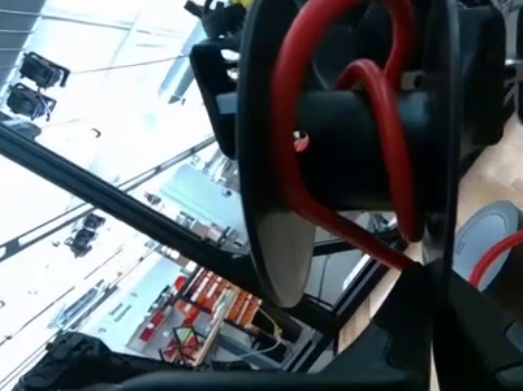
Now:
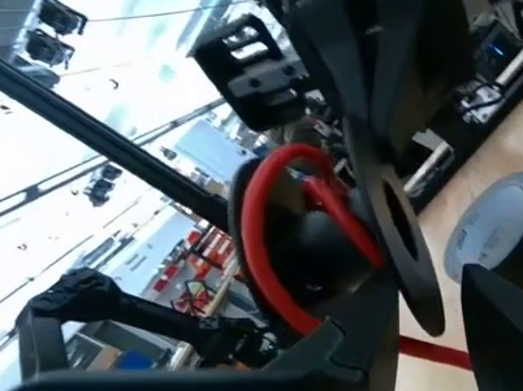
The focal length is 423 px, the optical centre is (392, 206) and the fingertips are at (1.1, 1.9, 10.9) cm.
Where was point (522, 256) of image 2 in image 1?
[507, 279]
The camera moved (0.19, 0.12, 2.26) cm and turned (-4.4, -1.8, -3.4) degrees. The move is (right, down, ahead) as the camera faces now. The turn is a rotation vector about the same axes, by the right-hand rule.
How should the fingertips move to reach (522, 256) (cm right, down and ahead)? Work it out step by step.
In image 1: (507, 279)
Lens distortion: small
Without the rotation = (507, 279) rotated by (4.4, 1.8, 3.4) degrees = (516, 253)
Disparity in x = 516 - 522 = -6 px, too small to triangulate
Estimated depth ≈ 29.2 cm
Right of the camera = (x - centre x) * depth / focal length = (522 - 392) * 29.2 / 423 = 9.0 cm
Down from the camera = (y - centre y) * depth / focal length = (256 - 206) * 29.2 / 423 = 3.5 cm
From the fingertips = (right, down, depth) - fingertips = (9.0, 3.5, 29.2) - (1.1, 1.9, 10.9) = (7.9, 1.6, 18.3) cm
Between the fingers? no
